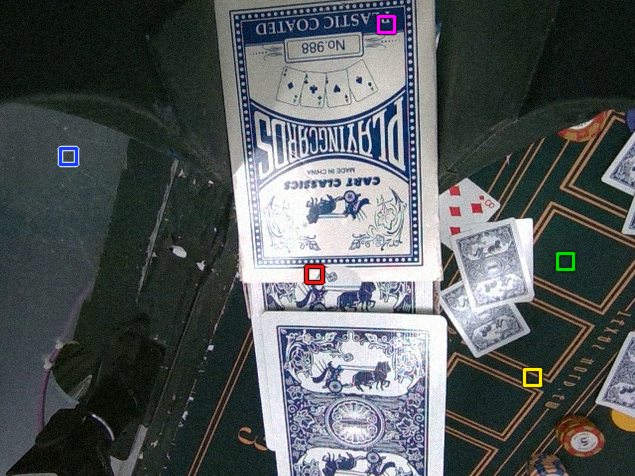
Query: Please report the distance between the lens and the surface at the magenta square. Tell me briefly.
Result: Roughly 6.6 cm.
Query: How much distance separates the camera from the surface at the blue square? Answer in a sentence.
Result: The surface at the blue square sits about 42.0 cm away.
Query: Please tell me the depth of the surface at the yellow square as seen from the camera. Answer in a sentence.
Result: It's roughly 41.6 cm from the lens.
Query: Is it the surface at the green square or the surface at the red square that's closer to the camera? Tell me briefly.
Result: Closer: the surface at the red square
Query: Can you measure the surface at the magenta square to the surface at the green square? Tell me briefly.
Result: approx 38.8 cm
